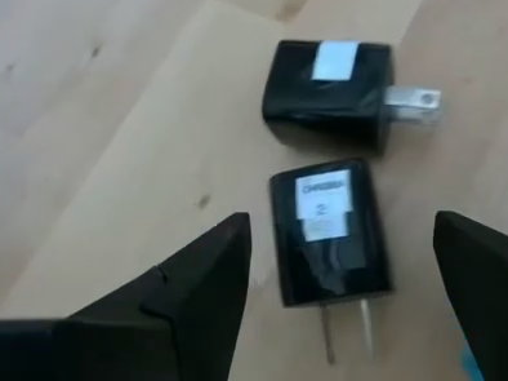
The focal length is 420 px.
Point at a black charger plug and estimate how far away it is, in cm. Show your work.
Pixel: (332, 256)
Edges: (279, 271), (385, 253)
Apparent size = sqrt((385 - 279)**2 + (271 - 253)**2) = 108 px
Real size ~ 3.0 cm
Depth = focal length * real size / apparent size = 420 * 3.0 / 108 = 11.7 cm
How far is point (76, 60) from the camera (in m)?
0.203
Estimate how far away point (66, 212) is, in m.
0.175
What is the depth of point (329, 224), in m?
0.115
